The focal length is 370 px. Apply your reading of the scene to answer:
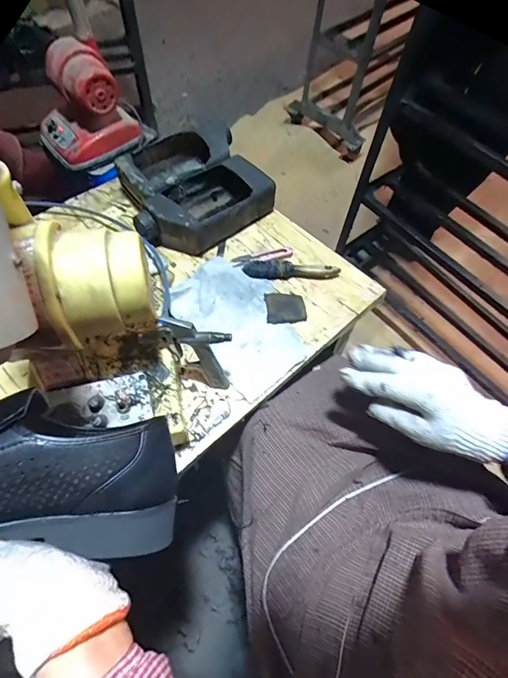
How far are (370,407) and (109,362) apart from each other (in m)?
0.309

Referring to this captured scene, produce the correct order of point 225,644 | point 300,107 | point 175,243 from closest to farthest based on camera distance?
point 175,243
point 225,644
point 300,107

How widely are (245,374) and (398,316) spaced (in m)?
0.811

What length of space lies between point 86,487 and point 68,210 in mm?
550

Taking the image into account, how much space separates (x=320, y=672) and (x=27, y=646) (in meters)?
0.244

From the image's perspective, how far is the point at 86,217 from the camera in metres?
0.633

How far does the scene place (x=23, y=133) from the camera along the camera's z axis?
124.8 cm

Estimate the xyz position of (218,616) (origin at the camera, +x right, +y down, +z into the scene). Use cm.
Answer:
(-7.3, 57.3, 75.7)

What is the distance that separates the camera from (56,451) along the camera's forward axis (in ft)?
0.805

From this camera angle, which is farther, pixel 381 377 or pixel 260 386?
pixel 260 386

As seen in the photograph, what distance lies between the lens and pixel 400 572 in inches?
12.58

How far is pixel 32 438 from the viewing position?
243 millimetres

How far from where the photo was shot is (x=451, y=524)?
0.382 meters

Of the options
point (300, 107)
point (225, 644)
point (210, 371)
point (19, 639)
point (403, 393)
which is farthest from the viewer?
point (300, 107)

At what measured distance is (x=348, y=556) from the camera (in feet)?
1.251

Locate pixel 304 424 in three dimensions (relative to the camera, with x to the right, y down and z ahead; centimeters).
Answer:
(6.4, 10.9, 46.8)

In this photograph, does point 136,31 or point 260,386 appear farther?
point 136,31

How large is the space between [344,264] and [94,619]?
0.547 metres

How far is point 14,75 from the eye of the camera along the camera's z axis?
3.516 ft

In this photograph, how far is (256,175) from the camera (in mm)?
626

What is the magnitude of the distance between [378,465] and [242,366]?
21.4cm

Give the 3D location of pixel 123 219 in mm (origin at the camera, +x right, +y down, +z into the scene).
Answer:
(-230, -210, 645)

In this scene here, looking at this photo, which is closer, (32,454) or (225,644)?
(32,454)
